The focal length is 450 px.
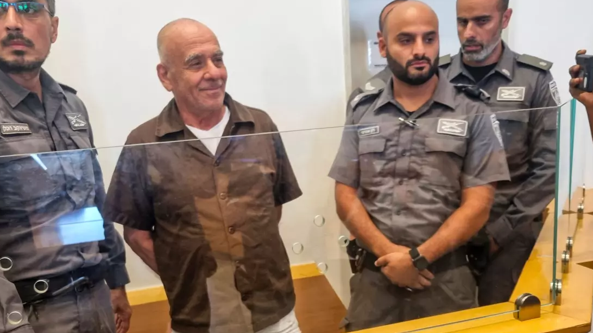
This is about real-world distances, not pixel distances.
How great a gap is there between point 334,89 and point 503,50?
683 mm

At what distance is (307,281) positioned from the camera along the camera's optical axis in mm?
1048

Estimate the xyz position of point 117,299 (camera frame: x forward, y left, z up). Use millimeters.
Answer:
(959, 385, -284)

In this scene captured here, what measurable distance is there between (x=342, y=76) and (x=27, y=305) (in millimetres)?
1480

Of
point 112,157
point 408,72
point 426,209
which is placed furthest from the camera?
point 408,72

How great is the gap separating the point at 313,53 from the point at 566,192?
113cm

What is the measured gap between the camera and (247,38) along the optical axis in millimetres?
1850

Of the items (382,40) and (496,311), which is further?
(382,40)

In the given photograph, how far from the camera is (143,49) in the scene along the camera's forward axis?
1747mm

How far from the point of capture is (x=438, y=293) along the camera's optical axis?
3.59 feet

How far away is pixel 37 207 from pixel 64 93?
508 millimetres

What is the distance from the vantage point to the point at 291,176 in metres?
1.00

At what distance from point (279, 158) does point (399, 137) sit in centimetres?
28

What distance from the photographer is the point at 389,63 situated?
1.32m

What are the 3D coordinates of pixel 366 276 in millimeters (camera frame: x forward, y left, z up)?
(1070, -163, -259)

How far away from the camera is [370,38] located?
2195 mm

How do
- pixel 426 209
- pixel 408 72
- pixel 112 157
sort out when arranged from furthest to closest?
pixel 408 72 → pixel 426 209 → pixel 112 157

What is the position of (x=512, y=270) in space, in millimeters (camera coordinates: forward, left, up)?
(1137, -533, -257)

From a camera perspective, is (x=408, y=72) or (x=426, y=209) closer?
(x=426, y=209)

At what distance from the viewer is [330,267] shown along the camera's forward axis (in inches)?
41.9

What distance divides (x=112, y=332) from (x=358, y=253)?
57 cm

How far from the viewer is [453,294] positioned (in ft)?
3.62
